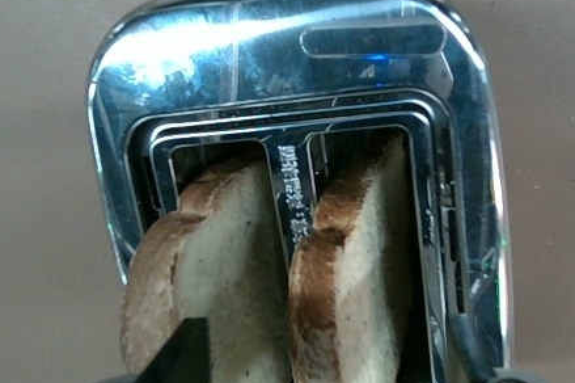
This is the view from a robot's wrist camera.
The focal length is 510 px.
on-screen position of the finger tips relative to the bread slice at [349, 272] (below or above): Below.
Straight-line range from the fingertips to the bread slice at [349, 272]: 0.8 in.
